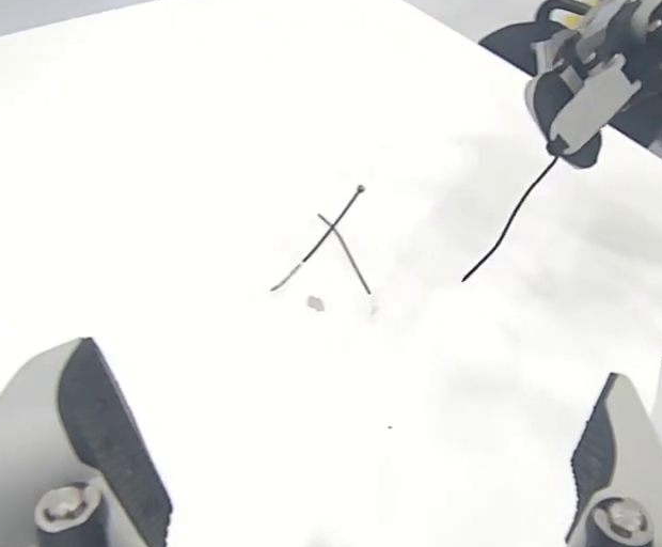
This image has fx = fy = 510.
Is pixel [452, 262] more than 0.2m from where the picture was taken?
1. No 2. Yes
2.
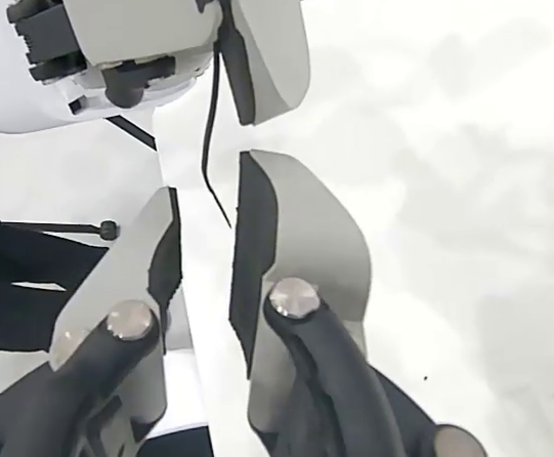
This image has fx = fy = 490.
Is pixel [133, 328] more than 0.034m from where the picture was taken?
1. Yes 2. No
1.
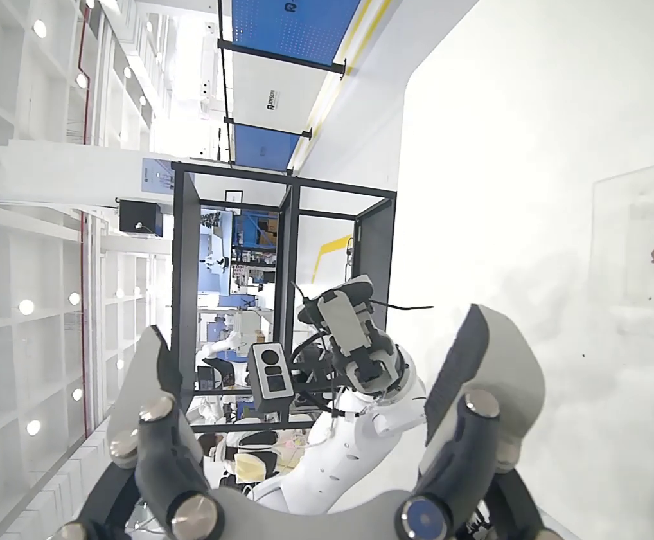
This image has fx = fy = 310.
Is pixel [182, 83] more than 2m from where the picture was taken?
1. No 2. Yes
2.
